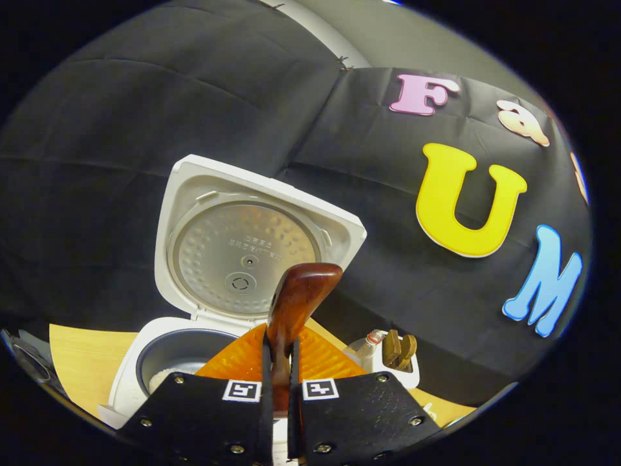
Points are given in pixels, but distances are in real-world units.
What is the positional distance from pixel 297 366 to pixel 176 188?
0.193 metres

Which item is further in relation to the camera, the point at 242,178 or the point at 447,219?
the point at 447,219

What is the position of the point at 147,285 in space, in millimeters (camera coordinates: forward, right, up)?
(665, -692, -258)

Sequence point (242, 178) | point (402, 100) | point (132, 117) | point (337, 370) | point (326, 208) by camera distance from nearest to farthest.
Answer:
point (337, 370) < point (242, 178) < point (326, 208) < point (132, 117) < point (402, 100)

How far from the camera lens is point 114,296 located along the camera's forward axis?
1.805ft

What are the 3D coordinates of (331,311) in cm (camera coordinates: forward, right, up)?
(69.9, 8.3, -31.8)

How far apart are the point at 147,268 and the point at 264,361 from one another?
2.833 feet

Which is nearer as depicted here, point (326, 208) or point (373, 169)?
point (326, 208)

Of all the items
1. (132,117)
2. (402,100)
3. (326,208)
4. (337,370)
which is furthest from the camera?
(402,100)

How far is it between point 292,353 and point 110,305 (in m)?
1.001

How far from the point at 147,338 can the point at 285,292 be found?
18.77 inches

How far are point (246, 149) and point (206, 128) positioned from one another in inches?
7.56

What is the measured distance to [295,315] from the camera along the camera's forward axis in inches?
3.68

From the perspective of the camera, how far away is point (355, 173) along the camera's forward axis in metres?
0.689

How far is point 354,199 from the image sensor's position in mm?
686

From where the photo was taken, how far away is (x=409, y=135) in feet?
1.951

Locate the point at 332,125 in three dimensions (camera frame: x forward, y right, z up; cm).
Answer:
(75.7, 10.6, 50.0)

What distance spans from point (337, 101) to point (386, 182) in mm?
512

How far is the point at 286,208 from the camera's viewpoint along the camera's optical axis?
0.205m

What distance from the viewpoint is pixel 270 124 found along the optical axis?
0.748 meters

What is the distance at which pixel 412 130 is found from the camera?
23.18 inches

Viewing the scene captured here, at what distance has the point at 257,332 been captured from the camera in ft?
0.377
